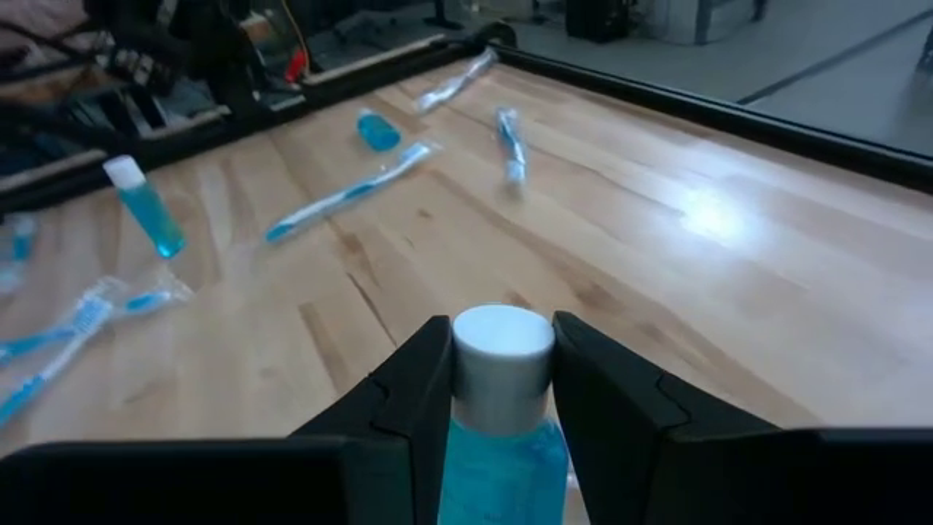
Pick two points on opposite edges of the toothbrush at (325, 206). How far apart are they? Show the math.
Physical span ~ 18.8 cm
Endpoints: (266, 240), (430, 147)
Apparent span = sqrt((430 - 266)**2 + (240 - 147)**2) = 189 px
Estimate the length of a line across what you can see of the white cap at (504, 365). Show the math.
Physical span ~ 2.9 cm
Endpoints: (504, 305), (504, 435)
Apparent span = 435 - 305 = 130 px
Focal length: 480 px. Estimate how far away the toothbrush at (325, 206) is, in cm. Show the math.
Depth = focal length * physical span / apparent span = 480 * 18.8 / 189 = 47.7 cm
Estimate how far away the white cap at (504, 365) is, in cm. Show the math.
Depth = focal length * physical span / apparent span = 480 * 2.9 / 130 = 10.7 cm
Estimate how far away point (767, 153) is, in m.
0.400
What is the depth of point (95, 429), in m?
0.291
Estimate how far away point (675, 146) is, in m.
0.436
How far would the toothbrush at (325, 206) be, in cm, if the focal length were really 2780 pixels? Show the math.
Depth = focal length * physical span / apparent span = 2780 * 18.8 / 189 = 276.5 cm
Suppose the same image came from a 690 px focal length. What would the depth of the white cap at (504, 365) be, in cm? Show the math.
Depth = focal length * physical span / apparent span = 690 * 2.9 / 130 = 15.4 cm
